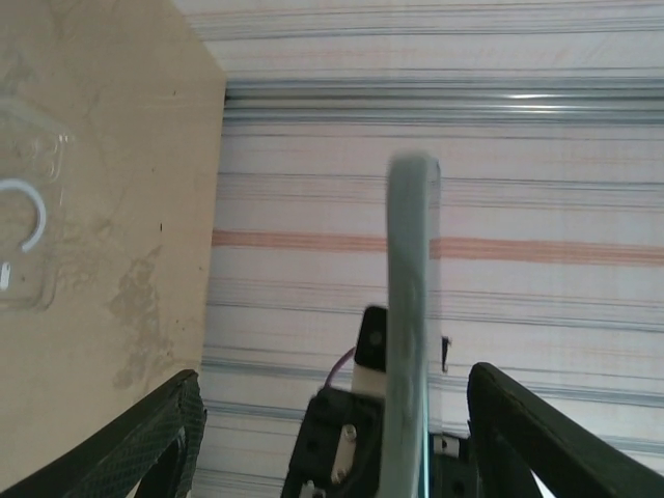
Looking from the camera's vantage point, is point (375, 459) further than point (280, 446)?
No

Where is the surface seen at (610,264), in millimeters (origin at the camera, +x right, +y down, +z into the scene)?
(461, 29, 652)

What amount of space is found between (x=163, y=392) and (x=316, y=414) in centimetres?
17.4

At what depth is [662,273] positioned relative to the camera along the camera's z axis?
642 mm

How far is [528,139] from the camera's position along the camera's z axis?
2.247 feet

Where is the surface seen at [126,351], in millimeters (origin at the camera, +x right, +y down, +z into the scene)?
(-226, 117, 449)

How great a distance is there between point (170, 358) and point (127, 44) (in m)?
0.39

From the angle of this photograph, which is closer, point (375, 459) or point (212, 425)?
point (375, 459)

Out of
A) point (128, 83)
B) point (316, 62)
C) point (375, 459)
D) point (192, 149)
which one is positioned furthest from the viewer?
point (316, 62)

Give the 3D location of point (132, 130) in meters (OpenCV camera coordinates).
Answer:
(-0.215, -0.128, 0.442)

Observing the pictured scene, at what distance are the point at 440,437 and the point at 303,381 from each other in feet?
1.59

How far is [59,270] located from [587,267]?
728 millimetres

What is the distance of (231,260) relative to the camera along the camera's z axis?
0.73 meters

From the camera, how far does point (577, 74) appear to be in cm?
61.4

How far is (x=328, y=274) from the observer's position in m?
0.70

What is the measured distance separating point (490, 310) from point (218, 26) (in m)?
0.60

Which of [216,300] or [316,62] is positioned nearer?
[316,62]

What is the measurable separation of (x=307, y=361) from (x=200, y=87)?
47.0 cm

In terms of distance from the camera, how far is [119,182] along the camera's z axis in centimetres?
42.6

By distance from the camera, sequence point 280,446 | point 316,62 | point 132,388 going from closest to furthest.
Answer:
point 132,388, point 316,62, point 280,446

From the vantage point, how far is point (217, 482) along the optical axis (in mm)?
693

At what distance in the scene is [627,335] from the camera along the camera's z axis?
2.097 feet

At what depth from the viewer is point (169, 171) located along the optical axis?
52.5cm
